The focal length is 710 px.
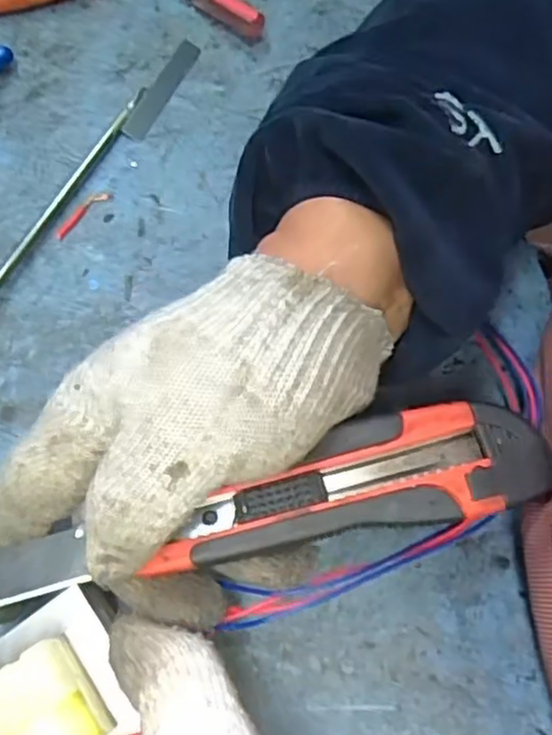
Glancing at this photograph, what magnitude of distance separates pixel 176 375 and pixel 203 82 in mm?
212

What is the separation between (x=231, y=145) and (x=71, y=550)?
20.7 centimetres

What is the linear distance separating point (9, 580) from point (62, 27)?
0.283m

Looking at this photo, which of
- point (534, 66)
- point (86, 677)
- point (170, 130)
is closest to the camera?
point (86, 677)

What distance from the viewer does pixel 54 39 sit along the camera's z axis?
0.362 m

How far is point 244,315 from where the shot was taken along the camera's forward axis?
8.53 inches

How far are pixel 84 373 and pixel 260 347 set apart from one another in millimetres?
60

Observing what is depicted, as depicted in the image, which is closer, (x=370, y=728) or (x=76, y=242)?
(x=370, y=728)

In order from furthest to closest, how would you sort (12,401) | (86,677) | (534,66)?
(12,401) → (534,66) → (86,677)

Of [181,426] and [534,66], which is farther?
[534,66]

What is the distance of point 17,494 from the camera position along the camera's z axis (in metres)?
0.236

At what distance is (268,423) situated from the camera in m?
0.212

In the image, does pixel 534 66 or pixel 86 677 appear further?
pixel 534 66

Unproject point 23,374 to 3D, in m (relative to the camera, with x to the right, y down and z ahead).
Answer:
(-0.112, 0.003, 0.310)

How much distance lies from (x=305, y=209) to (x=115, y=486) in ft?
0.366

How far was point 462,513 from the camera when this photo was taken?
24.3cm

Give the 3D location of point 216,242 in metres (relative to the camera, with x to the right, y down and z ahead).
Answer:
(-0.029, -0.059, 0.334)

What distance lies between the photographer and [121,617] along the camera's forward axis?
0.800ft

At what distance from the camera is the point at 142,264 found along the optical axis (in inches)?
12.87

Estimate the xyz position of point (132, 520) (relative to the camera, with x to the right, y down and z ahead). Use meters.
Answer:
(-0.043, 0.045, 0.214)

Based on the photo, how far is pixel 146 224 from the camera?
1.094 ft

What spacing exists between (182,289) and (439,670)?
18.7 centimetres

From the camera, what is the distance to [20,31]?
36.2 centimetres
